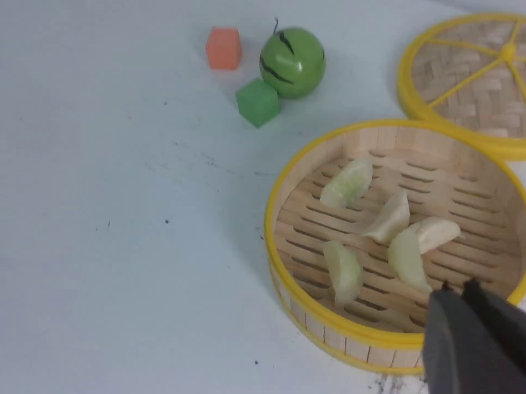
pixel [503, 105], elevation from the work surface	28mm.
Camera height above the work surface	416mm.
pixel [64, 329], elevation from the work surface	0mm.
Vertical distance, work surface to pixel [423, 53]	24mm.
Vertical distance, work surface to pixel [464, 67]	34mm.
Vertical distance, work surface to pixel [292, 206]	37mm.
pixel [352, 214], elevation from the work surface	29mm.
